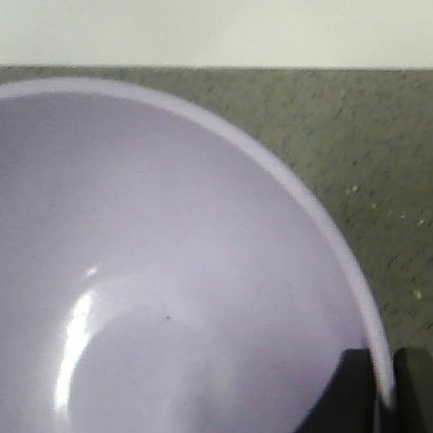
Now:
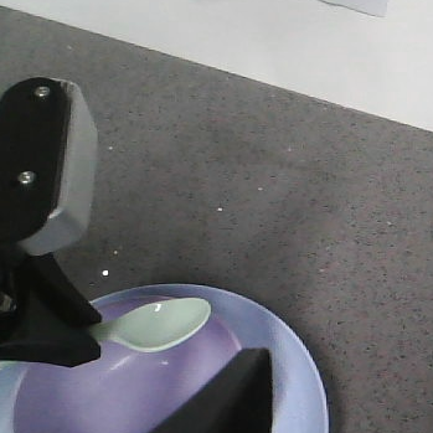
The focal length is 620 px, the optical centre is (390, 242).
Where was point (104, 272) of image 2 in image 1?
out of view
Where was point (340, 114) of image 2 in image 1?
[192, 80]
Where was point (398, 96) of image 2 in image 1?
[256, 33]
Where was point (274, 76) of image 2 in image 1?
[91, 53]
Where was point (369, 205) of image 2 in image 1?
hidden
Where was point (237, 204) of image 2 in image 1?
hidden
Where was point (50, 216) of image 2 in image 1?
moved
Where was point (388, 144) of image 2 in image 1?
[264, 103]
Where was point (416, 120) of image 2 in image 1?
[293, 59]
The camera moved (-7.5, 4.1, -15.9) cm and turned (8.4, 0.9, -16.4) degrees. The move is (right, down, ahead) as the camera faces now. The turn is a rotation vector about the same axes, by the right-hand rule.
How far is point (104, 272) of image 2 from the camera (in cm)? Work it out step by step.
Match in image 1: out of view, so can't triangulate
Estimated depth ~ 49.2 cm
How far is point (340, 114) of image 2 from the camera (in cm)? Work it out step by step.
Match in image 1: (192, 80)
Lens distortion: small
With the camera's turn undone = (192, 80) rotated by (-8.4, -0.9, 16.4) degrees = (228, 124)
Disparity in x = 228 - 340 = -112 px
Pixels from centre = 228 - 390 = -162 px
Depth = (focal length * move right - pixels from centre * move ahead) / disparity = (620 * (-7.5) - (-162) * (-15.9)) / (-112) = (-4650 - 2575.8) / (-112) = -7225.8 / (-112) = 64.5 cm
